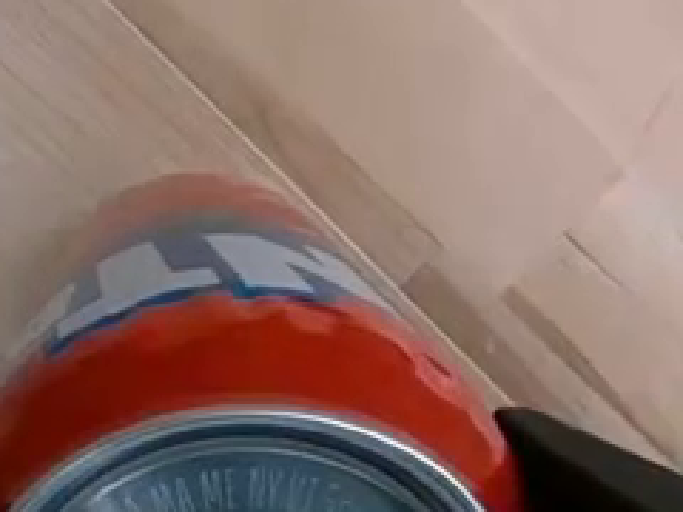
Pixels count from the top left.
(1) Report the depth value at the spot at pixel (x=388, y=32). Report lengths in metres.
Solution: 0.241
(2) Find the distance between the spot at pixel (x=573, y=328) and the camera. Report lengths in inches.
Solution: 10.5
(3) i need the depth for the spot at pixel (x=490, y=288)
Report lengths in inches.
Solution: 10.2
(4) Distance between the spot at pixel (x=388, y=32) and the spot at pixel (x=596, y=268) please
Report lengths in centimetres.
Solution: 8.4
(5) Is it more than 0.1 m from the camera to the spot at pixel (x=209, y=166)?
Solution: Yes.
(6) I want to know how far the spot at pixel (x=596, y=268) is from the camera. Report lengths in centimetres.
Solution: 26.3
